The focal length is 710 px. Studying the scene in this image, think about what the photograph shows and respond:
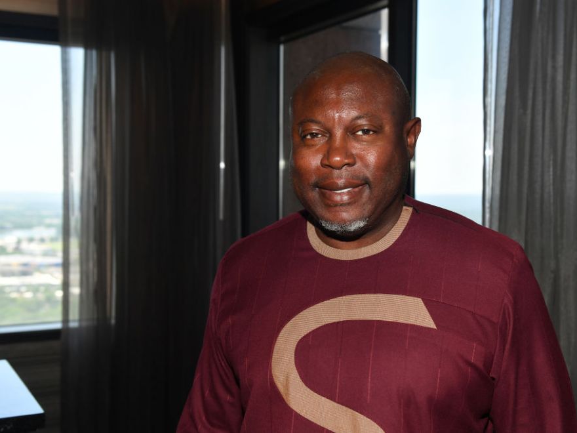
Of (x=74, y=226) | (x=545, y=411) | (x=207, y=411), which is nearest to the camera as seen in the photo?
(x=545, y=411)

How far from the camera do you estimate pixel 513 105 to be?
180 cm

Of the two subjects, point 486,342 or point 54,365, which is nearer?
point 486,342

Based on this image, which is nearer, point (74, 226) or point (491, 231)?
point (491, 231)

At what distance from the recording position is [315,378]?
3.35ft

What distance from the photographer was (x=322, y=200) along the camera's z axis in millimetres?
1032

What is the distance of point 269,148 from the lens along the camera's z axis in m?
3.56

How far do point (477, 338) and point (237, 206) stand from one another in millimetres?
2550

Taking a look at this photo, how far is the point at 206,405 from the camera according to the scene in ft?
3.86

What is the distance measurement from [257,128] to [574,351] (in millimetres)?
2180

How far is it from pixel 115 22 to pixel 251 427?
8.48 feet

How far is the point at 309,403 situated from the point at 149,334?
96.9 inches

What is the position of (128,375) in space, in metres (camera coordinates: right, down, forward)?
(-0.75, 0.74, 3.31)

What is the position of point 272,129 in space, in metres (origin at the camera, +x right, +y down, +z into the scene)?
(-0.08, -0.44, 3.56)

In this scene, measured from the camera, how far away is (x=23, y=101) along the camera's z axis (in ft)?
11.2

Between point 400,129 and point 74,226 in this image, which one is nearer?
point 400,129

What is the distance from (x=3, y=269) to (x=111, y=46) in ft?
3.84

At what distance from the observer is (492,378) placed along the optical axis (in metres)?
0.97

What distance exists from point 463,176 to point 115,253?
5.73 ft

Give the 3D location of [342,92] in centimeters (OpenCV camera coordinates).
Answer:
(8, -18, 101)

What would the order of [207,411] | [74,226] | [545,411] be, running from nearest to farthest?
1. [545,411]
2. [207,411]
3. [74,226]

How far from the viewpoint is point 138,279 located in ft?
10.9

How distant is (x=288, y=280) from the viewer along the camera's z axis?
1.12m
